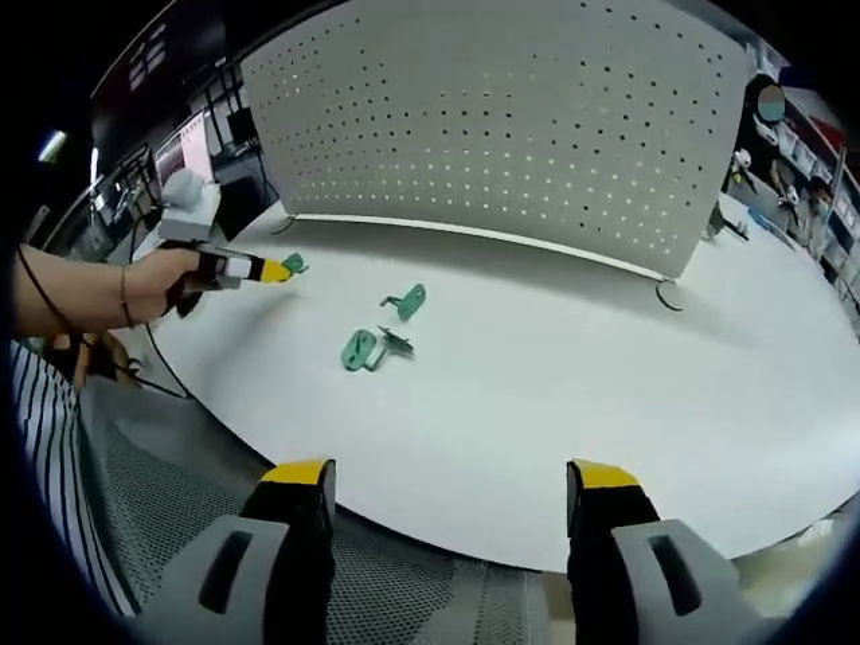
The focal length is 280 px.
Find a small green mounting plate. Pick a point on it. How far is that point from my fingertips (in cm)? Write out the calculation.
Where the fingertips would meet: at (470, 445), depth ≈ 12.8 cm
Small green mounting plate: at (363, 341), depth ≈ 28.2 cm
Forward = object depth − fingertip depth = 28.2 − 12.8 = 15.4 cm
Right of the fingertips ≈ -9.7 cm
Down from the fingertips ≈ -4.3 cm
Distance = √(forward² + right² + down²) = √(15.4² + (-9.7)² + (-4.3)²) = 18.7 cm
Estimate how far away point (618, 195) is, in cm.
26.6
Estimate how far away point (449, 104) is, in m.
0.254
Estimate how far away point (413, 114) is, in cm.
27.7
